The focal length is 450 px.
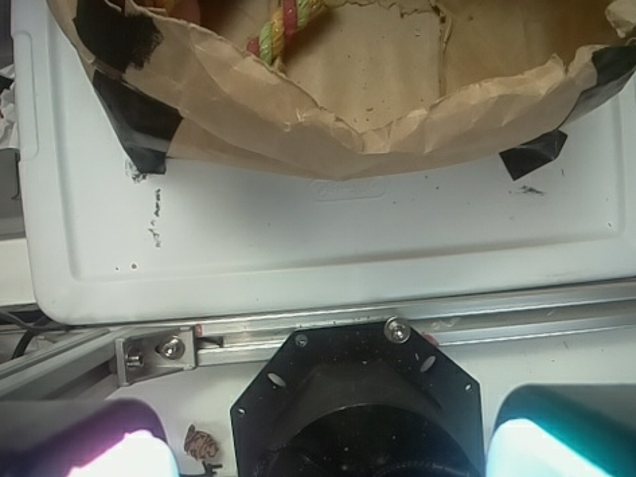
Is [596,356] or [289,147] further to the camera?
[596,356]

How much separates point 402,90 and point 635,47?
0.140m

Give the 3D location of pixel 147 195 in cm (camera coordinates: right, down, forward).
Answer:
(-10.7, -2.7, 27.9)

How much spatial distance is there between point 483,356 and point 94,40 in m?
0.265

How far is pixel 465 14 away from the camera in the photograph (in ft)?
0.931

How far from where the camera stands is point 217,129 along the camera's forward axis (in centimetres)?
17.6

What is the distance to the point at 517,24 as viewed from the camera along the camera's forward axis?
28.4 cm

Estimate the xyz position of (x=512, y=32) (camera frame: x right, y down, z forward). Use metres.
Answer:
(0.124, -0.131, 0.284)

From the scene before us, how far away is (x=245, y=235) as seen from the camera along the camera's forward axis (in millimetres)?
278

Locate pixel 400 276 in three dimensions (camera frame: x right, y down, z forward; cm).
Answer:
(5.1, 2.3, 27.6)

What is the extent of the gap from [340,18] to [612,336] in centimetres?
27.1

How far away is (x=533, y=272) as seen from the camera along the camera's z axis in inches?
10.94

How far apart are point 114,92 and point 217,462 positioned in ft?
0.764

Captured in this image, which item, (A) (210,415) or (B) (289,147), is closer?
(B) (289,147)

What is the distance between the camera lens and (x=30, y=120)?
11.01 inches

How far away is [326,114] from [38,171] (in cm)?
22.2

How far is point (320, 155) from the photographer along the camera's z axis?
16.4cm

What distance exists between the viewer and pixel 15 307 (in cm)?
28.4

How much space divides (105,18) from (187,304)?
6.71 inches

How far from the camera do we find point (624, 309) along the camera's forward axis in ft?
0.912
